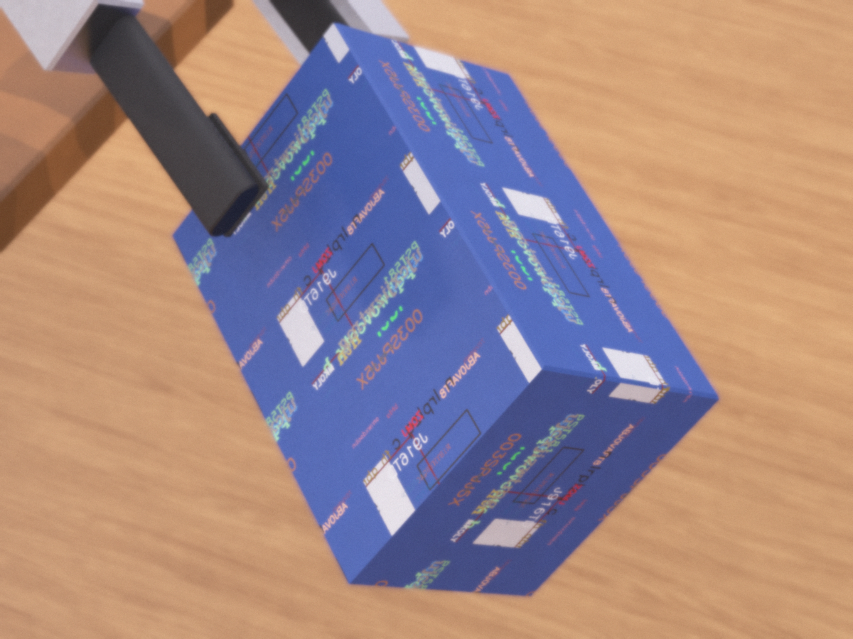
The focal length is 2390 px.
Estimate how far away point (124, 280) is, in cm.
192.4
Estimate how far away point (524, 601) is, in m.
1.668
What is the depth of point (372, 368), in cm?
57.9
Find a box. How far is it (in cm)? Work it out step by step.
Position in the image: (440, 323)
Edge pixels: (277, 97), (573, 551)
Size in pixels = sqrt((573 - 277)^2 + (551 - 97)^2) = 542 px
Real size ≈ 13.9 cm
Depth = focal length * real size / size in pixels = 2390 * 13.9 / 542 = 61.3 cm
